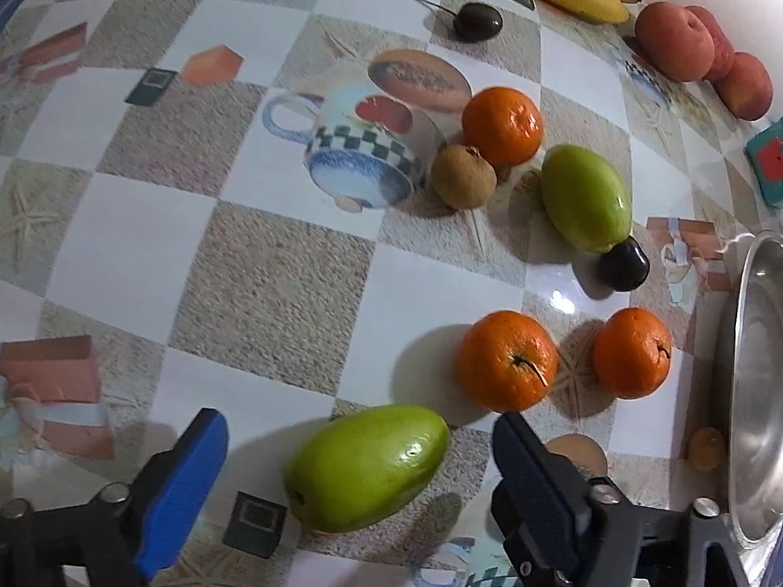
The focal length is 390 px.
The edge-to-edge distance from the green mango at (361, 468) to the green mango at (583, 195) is 3.6 inches.
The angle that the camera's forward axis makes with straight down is 17 degrees.
